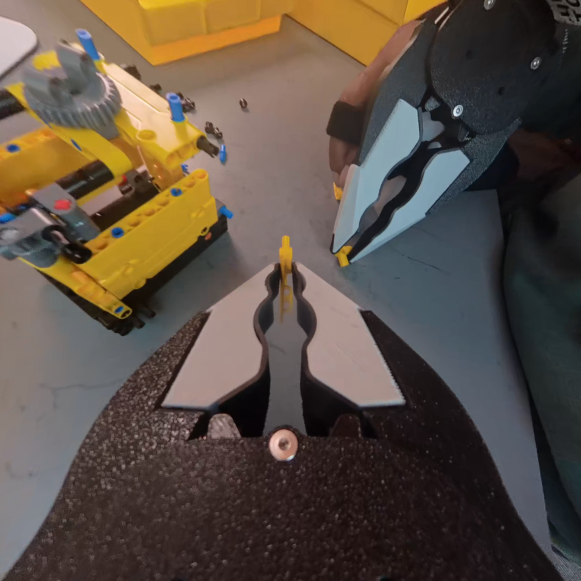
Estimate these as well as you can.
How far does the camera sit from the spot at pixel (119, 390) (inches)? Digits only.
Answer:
2.7
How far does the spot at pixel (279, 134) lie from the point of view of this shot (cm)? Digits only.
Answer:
25.3
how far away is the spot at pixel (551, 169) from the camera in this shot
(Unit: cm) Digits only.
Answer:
28.4
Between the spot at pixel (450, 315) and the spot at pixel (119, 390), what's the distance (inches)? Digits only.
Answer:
9.0
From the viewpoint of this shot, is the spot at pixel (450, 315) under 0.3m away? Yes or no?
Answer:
Yes
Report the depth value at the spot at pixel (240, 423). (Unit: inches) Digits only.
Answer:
2.8
